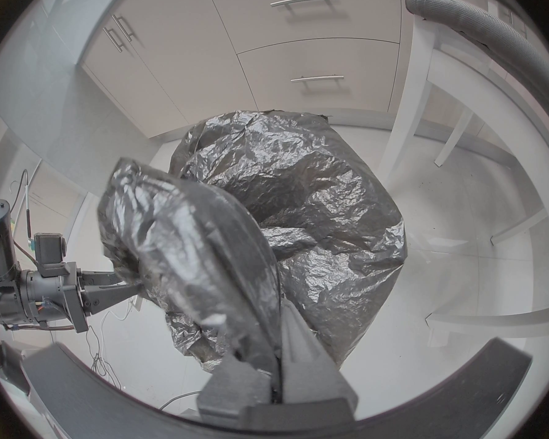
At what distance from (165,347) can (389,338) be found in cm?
66.3

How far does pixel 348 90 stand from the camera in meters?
0.374

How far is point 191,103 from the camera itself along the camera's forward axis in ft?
1.726

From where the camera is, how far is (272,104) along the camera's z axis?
490 mm

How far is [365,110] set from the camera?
418 mm

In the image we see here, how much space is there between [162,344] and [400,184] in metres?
0.938

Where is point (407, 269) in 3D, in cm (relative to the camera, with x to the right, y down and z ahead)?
(33.6, 12.6, 32.3)

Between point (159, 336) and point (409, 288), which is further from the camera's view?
point (159, 336)

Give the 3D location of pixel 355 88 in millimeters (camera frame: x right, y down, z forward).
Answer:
(245, -390, 362)

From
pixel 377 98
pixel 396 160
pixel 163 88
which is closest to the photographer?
pixel 396 160

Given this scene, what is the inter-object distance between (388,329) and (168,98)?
1.092 metres

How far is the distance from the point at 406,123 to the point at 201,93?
2.187ft

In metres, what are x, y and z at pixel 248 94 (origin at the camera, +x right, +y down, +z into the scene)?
(-0.090, -0.440, 0.468)

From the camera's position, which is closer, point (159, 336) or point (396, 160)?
point (396, 160)

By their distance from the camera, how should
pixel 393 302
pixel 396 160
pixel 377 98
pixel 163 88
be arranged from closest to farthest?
1. pixel 396 160
2. pixel 393 302
3. pixel 377 98
4. pixel 163 88

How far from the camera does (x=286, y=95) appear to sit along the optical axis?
44.8 cm

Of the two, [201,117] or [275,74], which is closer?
[275,74]

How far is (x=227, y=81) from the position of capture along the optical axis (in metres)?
0.424

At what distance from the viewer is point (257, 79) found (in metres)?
0.409

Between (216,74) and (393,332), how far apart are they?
0.905 meters

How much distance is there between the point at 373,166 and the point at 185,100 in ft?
2.521

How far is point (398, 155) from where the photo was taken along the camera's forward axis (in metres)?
0.204

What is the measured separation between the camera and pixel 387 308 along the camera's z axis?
0.302 meters
